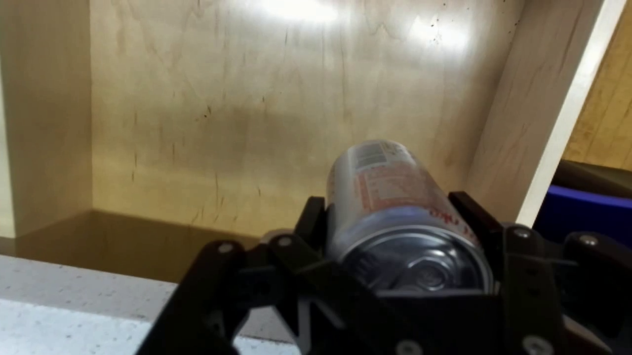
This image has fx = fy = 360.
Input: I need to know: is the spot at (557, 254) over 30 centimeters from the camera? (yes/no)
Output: no
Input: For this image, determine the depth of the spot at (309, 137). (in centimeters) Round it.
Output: approx. 32 centimeters
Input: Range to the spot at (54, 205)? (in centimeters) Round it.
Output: approx. 29 centimeters
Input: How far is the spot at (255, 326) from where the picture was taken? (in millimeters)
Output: approx. 213 millimeters
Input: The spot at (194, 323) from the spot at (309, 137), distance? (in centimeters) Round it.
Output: approx. 25 centimeters
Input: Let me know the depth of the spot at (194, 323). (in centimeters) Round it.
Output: approx. 8 centimeters
